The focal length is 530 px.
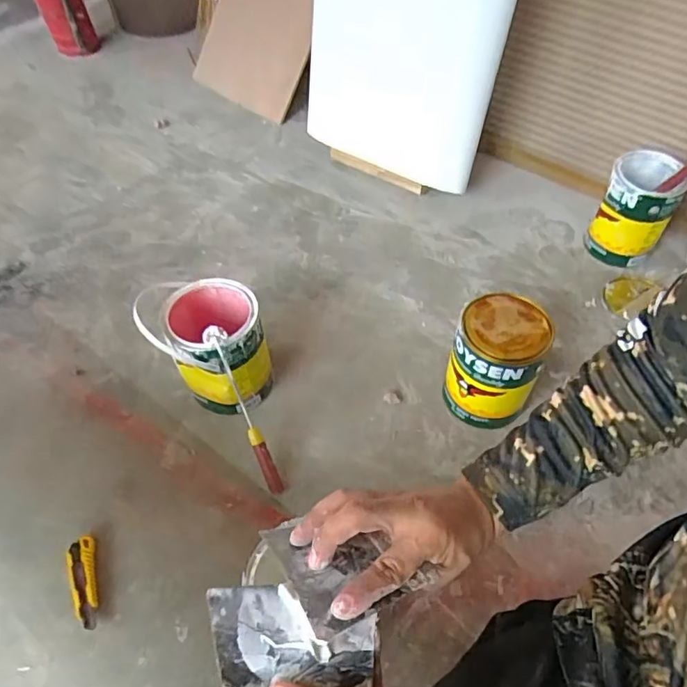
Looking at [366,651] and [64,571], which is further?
[64,571]

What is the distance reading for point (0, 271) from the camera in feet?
4.203

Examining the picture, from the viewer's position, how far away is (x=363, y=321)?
117.4 cm

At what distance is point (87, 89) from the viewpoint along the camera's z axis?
69.24 inches

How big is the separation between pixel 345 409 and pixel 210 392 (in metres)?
0.253

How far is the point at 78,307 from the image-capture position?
1213 millimetres

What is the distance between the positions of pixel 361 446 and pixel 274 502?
188 millimetres

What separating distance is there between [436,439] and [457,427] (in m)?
0.051

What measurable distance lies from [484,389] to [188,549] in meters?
0.567

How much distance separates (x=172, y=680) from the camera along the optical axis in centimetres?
73.6

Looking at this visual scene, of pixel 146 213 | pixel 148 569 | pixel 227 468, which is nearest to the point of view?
pixel 148 569

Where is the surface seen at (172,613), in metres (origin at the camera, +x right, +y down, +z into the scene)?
(-0.265, 0.423, 0.801)

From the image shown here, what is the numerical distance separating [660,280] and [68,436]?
4.224 feet

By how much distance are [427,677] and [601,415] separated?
53.5cm

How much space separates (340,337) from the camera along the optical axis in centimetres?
114.8

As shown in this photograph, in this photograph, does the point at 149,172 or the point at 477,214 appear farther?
the point at 149,172

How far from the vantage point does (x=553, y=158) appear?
150.5 centimetres

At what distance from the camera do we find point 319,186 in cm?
147.7

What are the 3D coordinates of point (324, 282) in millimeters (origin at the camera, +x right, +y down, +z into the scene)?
(-38, -131, 1246)

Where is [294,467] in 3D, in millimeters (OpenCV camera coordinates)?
(-85, 225, 937)

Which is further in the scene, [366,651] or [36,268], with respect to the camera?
[36,268]

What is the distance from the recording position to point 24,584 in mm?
825

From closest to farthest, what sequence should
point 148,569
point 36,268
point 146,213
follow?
point 148,569
point 36,268
point 146,213
